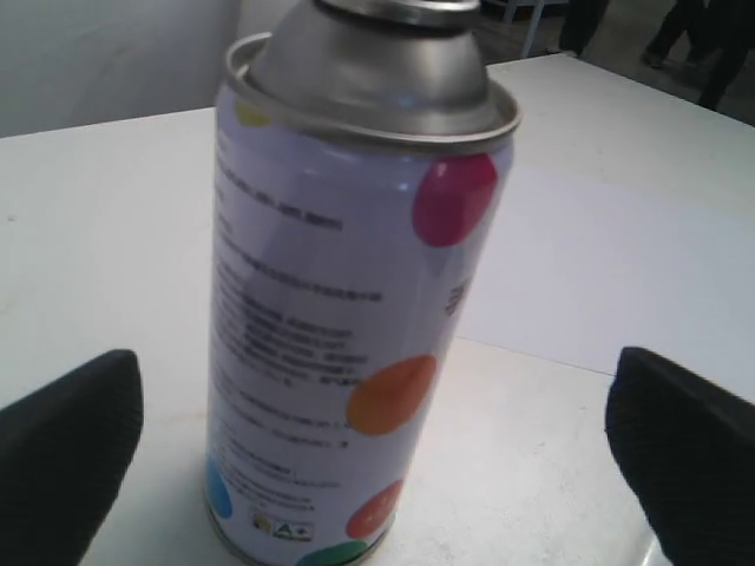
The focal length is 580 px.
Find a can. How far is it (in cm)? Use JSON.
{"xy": [355, 212], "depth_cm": 9.7}
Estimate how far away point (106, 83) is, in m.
0.494
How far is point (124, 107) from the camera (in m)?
0.515
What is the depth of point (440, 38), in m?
0.098
